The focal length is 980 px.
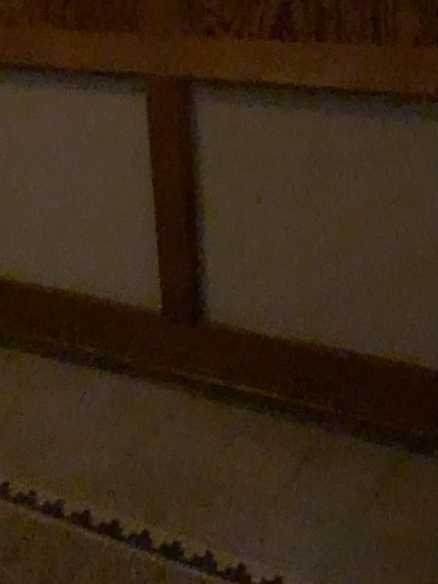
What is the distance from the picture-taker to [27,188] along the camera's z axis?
280 centimetres

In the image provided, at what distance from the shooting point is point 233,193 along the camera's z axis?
246 cm

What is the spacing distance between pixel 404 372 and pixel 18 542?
988 mm

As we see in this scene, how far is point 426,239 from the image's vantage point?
2.24 m

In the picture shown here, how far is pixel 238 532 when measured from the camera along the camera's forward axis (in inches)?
84.9

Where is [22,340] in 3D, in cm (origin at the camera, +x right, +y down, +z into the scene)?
(-60, 15, 298)

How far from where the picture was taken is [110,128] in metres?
2.58

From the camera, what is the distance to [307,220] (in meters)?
2.38

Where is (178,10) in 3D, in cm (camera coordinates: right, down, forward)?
(-10, -67, 230)

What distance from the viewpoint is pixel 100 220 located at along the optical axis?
271 cm

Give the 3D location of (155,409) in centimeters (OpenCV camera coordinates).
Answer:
(-17, 31, 263)

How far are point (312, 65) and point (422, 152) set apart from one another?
314 mm

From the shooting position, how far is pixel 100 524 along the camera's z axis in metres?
2.20

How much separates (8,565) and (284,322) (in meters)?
0.91

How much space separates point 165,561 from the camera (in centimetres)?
209

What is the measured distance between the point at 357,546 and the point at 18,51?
5.03 feet
